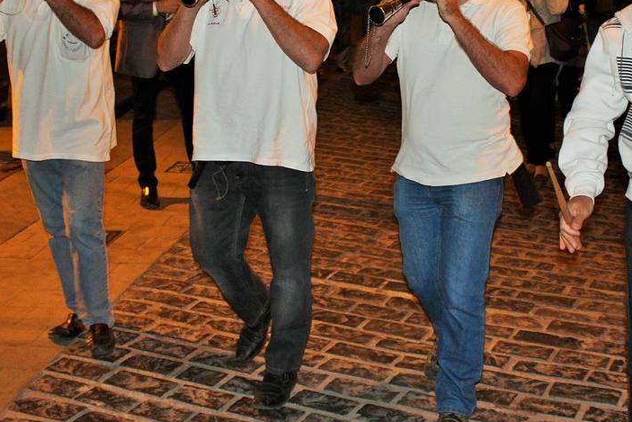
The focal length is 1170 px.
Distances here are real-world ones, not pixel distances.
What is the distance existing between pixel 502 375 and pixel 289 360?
106 centimetres

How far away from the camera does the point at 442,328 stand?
473 cm

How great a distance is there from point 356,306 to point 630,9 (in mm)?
2938

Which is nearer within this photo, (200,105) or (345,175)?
(200,105)

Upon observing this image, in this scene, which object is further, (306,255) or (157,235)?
(157,235)

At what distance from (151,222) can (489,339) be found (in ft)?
9.72

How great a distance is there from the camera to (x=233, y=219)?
5142 mm

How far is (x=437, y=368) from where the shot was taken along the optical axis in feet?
17.4

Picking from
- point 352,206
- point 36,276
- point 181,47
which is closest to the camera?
point 181,47

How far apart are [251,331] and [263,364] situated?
0.62 feet

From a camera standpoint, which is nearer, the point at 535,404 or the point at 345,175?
the point at 535,404

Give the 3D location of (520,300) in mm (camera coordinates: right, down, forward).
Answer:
(1150, 506, 6541)

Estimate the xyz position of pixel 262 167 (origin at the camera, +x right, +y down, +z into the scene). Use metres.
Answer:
(-0.22, -0.18, 4.91)

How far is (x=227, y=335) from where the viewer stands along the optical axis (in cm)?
605

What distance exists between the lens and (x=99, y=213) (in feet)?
18.7

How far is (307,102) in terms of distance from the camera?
4.92m

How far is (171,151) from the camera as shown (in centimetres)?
1016

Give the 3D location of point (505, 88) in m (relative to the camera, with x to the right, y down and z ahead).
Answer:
(0.73, -0.47, 4.43)

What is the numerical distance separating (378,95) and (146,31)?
495 cm

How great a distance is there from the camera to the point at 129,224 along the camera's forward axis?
8029 millimetres

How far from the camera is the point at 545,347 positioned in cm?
582

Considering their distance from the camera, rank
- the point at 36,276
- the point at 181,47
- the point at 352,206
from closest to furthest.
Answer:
the point at 181,47 → the point at 36,276 → the point at 352,206

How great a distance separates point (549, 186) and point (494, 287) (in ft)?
8.18
